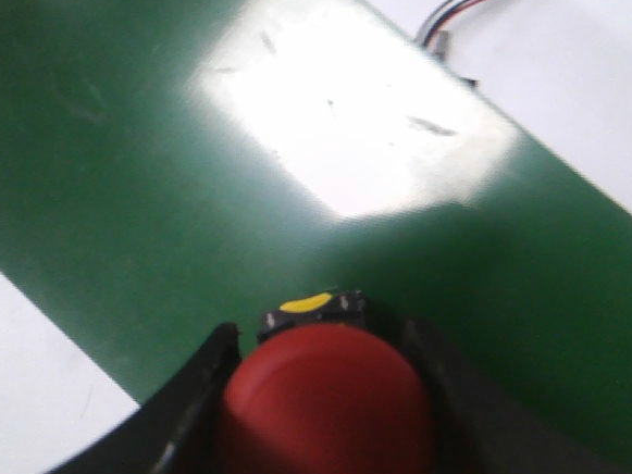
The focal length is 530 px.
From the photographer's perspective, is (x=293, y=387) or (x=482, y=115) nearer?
(x=293, y=387)

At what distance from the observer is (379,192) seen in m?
0.171

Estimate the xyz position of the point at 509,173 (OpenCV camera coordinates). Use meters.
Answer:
(0.060, -0.020, 0.165)

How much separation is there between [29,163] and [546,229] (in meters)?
0.174

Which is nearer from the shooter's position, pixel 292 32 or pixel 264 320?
pixel 264 320

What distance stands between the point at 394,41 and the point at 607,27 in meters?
0.120

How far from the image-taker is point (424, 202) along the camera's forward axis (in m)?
0.169

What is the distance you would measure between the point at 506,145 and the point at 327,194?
57mm

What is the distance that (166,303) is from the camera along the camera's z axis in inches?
7.13

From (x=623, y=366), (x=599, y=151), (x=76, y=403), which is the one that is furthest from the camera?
(x=76, y=403)

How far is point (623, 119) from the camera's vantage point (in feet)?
0.748

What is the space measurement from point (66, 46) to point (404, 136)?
0.121 m

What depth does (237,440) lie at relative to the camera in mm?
86

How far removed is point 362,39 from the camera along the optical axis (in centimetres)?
17.1

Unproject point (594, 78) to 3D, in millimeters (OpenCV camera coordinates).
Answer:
(120, -68, 229)

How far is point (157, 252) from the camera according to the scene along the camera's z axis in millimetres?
182

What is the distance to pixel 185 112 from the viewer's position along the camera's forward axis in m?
0.180

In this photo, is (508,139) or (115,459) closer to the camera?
(115,459)

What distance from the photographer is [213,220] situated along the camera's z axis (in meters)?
0.179

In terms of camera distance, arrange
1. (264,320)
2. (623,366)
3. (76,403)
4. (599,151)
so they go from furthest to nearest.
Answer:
(76,403) → (599,151) → (623,366) → (264,320)

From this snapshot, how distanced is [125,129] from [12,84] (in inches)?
1.81

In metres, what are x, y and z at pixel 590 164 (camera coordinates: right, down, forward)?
(0.118, -0.031, 0.230)

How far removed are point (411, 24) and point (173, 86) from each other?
115 mm
